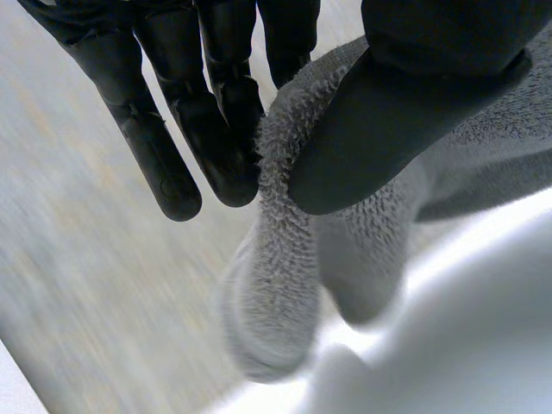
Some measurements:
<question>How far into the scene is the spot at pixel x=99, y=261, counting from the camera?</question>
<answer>22.6 in.</answer>
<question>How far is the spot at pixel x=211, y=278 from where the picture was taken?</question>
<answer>23.8 in.</answer>
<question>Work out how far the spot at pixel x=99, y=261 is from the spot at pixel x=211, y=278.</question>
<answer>7.6 in.</answer>
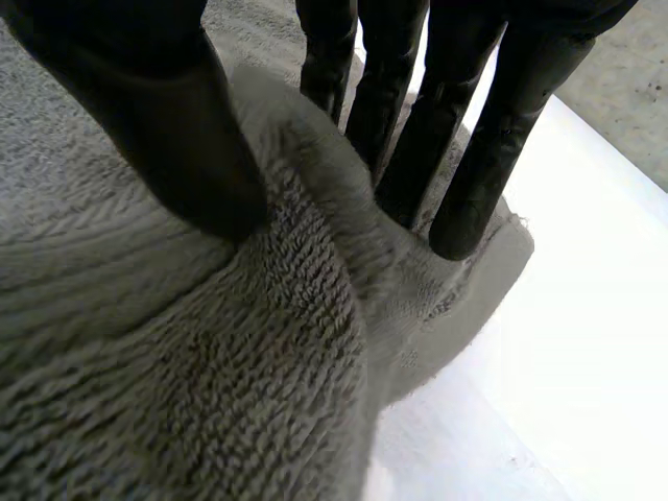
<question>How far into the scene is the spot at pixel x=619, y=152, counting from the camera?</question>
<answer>21.7 in.</answer>
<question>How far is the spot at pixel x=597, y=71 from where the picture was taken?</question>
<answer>21.4 in.</answer>
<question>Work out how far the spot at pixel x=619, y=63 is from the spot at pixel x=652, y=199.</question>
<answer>7.4 in.</answer>
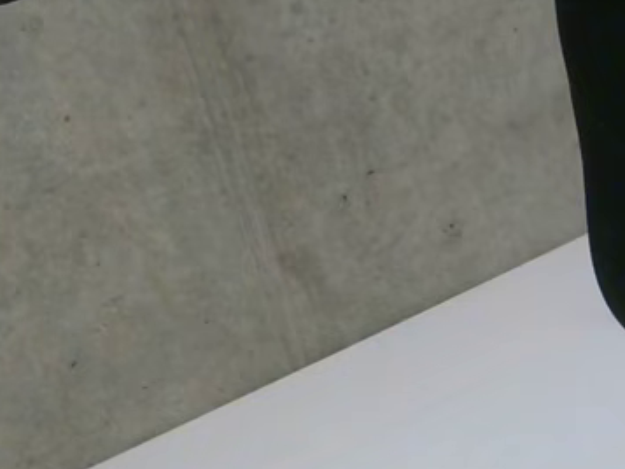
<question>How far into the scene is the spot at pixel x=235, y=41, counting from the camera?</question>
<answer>26.1 in.</answer>
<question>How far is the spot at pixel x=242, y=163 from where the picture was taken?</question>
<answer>26.9 in.</answer>
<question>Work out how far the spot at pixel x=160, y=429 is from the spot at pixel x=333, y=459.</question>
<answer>7.9 in.</answer>
